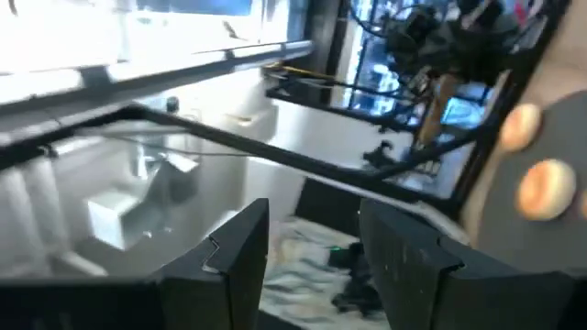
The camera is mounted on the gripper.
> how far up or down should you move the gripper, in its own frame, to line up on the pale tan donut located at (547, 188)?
10.9 cm down
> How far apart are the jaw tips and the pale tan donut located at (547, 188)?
41.8 cm
